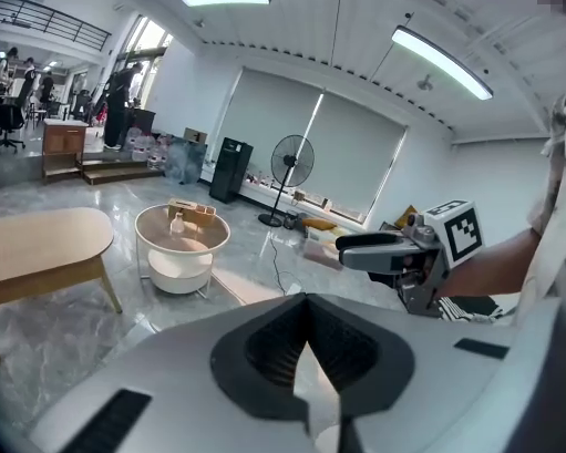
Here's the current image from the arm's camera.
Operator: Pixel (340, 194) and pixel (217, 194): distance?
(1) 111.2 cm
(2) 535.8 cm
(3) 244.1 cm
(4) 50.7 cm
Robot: (3) 244.1 cm
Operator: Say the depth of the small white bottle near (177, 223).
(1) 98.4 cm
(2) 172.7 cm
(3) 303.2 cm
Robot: (1) 98.4 cm
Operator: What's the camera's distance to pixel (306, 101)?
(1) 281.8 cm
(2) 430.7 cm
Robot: (1) 281.8 cm
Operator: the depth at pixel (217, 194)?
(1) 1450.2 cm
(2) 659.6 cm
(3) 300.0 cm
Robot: (3) 300.0 cm
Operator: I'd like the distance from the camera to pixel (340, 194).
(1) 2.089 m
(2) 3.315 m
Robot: (2) 3.315 m
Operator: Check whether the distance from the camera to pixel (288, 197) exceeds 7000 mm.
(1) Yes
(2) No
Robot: (2) No
